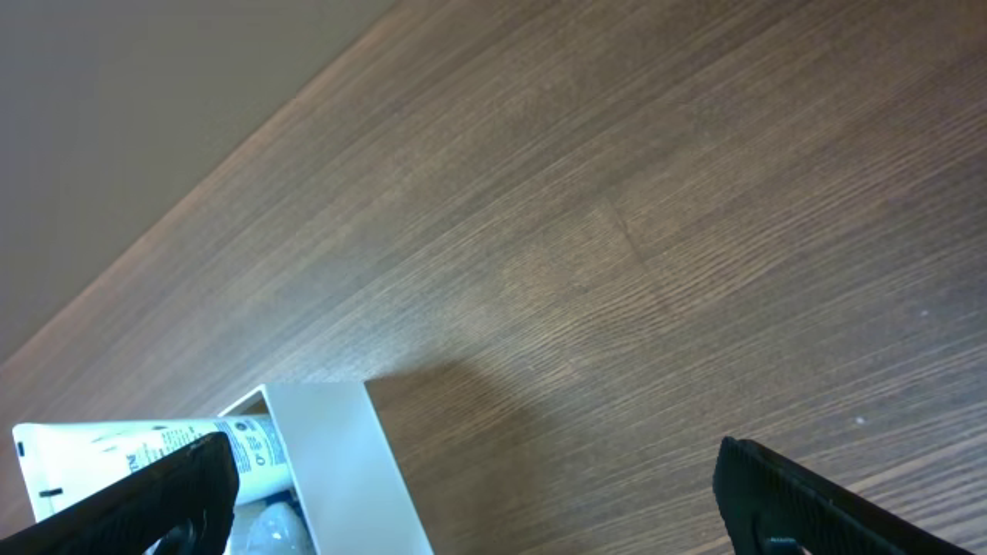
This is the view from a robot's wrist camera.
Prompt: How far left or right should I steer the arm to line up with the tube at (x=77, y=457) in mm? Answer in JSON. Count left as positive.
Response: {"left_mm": 196}

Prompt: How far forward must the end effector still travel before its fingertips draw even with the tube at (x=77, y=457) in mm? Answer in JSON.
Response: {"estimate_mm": 105}

